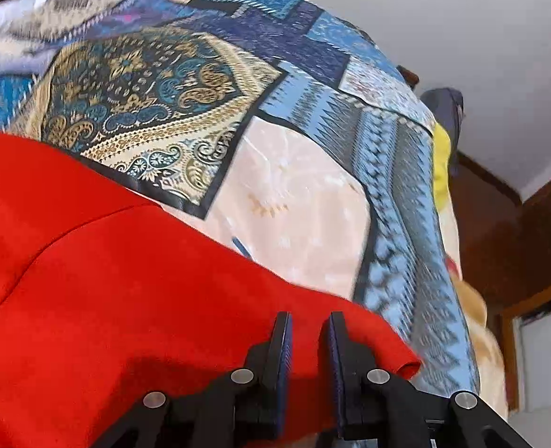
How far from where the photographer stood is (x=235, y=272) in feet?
0.407

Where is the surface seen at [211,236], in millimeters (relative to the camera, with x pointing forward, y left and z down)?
(154, 35, 7)

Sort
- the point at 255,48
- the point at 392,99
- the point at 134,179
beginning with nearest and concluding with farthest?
the point at 134,179 → the point at 255,48 → the point at 392,99

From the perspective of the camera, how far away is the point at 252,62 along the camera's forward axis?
0.236m

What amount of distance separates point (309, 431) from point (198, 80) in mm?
227

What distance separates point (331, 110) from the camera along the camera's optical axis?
259 mm

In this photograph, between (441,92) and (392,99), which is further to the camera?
(441,92)

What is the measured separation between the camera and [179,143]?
0.174 meters

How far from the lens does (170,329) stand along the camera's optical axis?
0.109 m

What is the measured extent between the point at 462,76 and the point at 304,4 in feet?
3.673

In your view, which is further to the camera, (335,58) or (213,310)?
(335,58)

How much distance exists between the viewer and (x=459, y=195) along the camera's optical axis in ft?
4.275

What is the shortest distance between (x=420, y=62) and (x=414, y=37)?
0.141 m

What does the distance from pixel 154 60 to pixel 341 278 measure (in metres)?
0.217

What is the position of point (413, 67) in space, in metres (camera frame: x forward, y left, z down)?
(1.142, -0.635, -0.775)

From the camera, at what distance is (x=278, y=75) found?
246 mm

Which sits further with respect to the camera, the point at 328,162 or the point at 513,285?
the point at 513,285

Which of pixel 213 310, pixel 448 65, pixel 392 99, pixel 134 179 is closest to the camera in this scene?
pixel 213 310

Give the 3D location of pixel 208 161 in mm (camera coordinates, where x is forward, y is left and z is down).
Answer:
(174, 42, -38)

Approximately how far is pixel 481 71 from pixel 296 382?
158.7 cm

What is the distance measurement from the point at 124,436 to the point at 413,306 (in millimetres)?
143

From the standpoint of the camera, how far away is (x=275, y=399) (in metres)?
0.066

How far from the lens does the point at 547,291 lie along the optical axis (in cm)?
68.1
